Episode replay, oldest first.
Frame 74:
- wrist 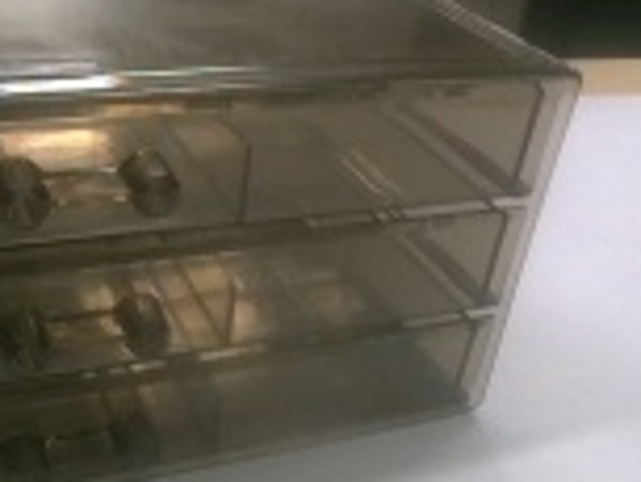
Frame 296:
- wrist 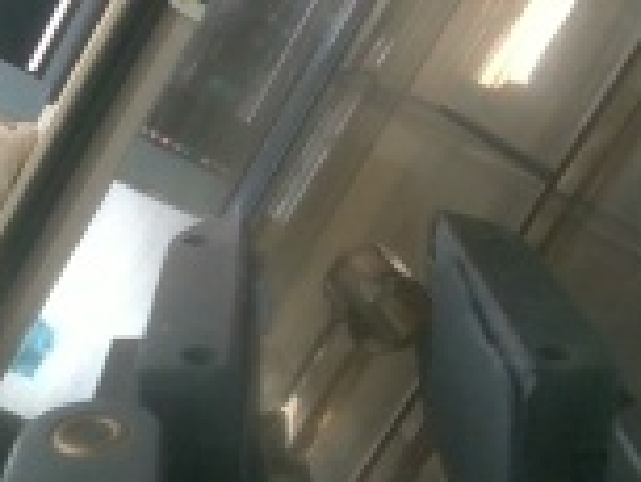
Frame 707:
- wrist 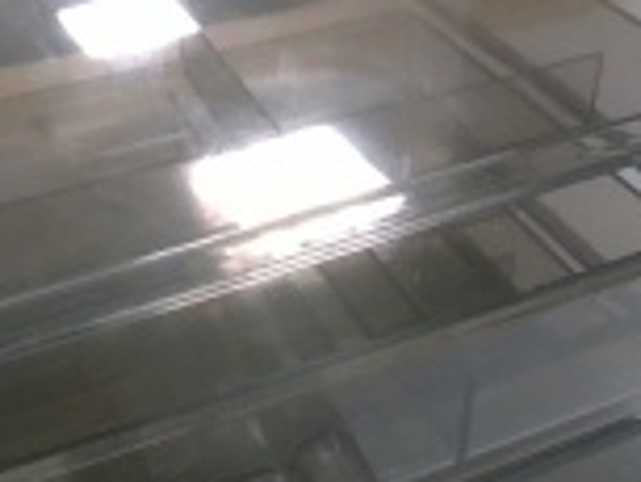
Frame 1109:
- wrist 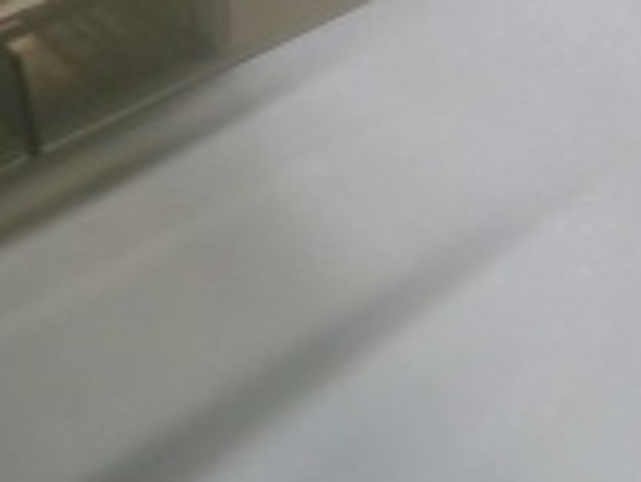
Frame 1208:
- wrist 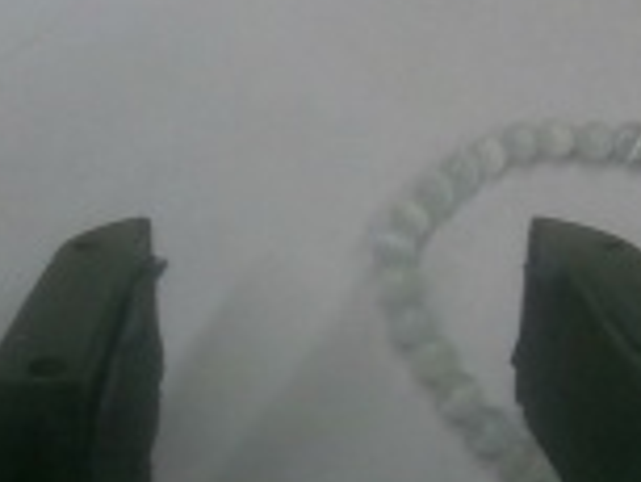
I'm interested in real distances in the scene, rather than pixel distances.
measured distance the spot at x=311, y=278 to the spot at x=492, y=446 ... 33 mm
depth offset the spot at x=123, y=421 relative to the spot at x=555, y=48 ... -79 mm
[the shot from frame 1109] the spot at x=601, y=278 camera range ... 201 mm
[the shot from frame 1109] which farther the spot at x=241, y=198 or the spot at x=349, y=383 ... the spot at x=241, y=198
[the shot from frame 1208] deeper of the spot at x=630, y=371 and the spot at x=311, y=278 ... the spot at x=311, y=278
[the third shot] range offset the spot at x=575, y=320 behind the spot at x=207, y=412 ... 27 mm
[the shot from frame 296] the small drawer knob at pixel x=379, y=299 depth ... 99 mm
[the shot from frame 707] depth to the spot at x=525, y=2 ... 215 mm
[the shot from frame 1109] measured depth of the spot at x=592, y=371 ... 185 mm
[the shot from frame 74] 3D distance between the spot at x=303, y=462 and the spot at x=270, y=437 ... 11 mm
